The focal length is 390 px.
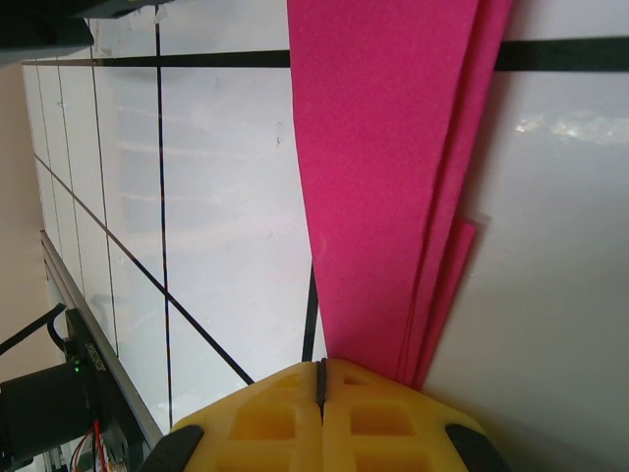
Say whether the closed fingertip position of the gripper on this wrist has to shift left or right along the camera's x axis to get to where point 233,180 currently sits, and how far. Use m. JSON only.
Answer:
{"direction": "left", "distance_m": 0.027}

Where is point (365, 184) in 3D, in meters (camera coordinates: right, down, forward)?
(0.010, -0.011, 0.076)

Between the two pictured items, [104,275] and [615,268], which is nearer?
[615,268]

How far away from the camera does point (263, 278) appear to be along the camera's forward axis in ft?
0.377

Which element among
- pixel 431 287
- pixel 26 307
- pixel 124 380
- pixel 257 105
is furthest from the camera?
pixel 26 307

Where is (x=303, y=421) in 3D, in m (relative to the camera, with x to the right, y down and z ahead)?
(-0.002, 0.030, 0.065)

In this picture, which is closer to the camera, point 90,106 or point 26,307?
point 90,106

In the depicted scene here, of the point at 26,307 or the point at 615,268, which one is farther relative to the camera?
the point at 26,307

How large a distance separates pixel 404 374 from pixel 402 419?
11mm

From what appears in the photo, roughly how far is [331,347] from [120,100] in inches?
6.64

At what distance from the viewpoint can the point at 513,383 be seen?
0.205ft

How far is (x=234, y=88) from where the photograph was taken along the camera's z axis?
0.111m

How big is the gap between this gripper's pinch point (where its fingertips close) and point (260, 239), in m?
0.043

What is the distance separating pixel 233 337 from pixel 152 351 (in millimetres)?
102

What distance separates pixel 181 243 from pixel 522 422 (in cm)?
13.4

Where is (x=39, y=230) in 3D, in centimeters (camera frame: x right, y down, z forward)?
(-37.9, -1.3, 53.2)

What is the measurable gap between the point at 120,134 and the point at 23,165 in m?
0.401

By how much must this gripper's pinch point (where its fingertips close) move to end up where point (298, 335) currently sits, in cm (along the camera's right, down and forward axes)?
(-0.6, -0.8, 1.3)

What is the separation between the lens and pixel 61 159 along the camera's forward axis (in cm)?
33.5

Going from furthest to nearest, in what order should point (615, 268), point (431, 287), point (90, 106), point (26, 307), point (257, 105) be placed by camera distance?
point (26, 307), point (90, 106), point (257, 105), point (431, 287), point (615, 268)

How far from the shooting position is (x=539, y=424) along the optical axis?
60mm

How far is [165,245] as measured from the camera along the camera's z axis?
17.4 cm

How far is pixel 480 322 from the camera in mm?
65

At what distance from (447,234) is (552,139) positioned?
0.021 metres

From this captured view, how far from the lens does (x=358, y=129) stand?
75mm

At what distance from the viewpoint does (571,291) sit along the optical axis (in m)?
0.054

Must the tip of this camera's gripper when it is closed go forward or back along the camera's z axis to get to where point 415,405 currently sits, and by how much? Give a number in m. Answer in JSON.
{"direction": "back", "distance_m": 0.024}
